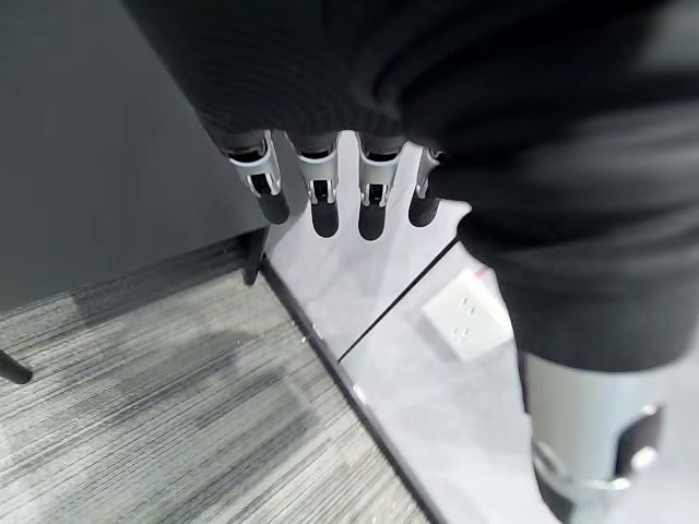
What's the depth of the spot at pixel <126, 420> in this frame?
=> 579 mm or so.
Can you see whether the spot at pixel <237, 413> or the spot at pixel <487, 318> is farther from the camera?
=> That would be the spot at pixel <237, 413>.
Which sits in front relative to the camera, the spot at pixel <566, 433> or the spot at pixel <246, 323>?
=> The spot at pixel <566, 433> is closer.
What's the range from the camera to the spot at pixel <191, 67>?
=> About 70 mm.
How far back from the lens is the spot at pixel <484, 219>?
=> 66 mm.
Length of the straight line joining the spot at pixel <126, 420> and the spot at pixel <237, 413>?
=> Estimated: 178 mm.
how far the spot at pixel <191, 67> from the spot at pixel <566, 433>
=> Straight line: 108 mm.
